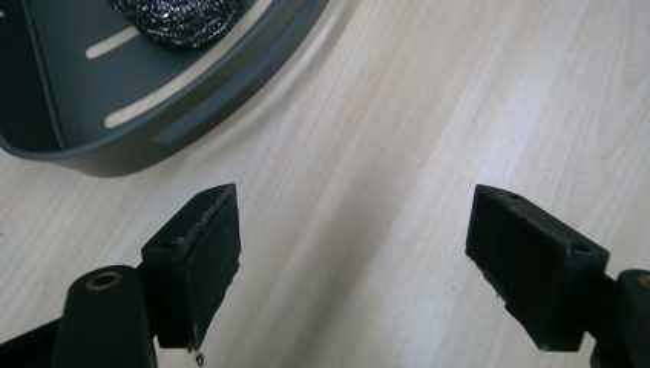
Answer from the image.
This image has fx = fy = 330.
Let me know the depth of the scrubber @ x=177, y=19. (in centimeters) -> 15.4 cm from the camera.
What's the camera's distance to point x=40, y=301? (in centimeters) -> Roughly 15.8 cm.
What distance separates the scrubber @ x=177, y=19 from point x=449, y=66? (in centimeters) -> Straight line: 13.8 cm.
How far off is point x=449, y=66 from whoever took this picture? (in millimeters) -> Depth: 177 mm.
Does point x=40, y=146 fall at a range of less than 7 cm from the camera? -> no
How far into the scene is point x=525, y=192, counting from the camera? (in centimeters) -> Close to 16.8 cm.
